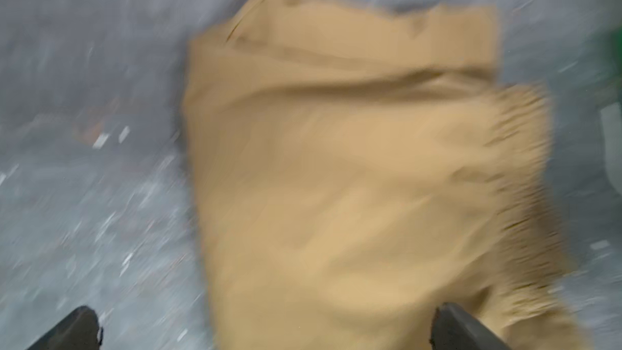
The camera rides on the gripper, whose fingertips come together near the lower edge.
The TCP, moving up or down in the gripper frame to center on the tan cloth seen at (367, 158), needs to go 3.0 centimeters down.
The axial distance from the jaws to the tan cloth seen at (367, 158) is 14.4 centimeters.
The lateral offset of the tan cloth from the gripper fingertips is 7.2 centimeters to the right.
